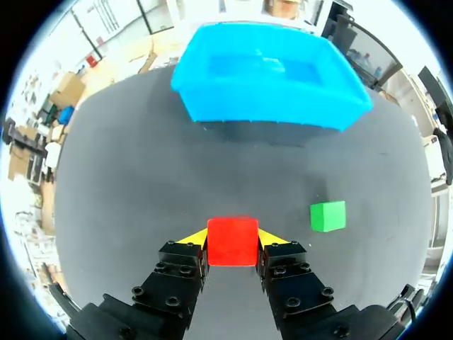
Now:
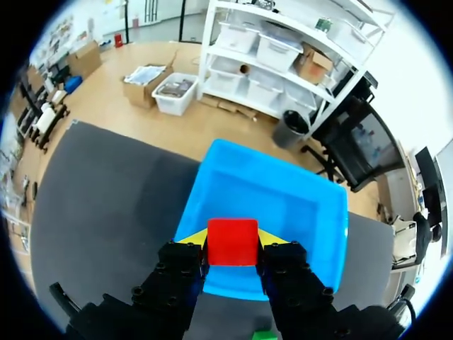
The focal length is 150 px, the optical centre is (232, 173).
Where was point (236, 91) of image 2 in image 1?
hidden
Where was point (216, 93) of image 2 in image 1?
hidden
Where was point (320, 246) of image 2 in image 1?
[335, 88]
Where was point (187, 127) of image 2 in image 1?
hidden
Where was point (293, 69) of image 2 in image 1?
[265, 12]
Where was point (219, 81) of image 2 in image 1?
hidden
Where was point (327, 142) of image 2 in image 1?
hidden
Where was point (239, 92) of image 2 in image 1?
hidden
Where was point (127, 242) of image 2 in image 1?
[142, 129]
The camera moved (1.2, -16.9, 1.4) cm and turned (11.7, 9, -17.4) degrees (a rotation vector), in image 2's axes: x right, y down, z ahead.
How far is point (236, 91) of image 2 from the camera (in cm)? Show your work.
Same point in image 1: hidden, so can't triangulate
Depth by eye ≈ 117.8 cm
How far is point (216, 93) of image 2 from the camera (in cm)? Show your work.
Same point in image 1: hidden, so can't triangulate
Depth by eye ≈ 118.9 cm
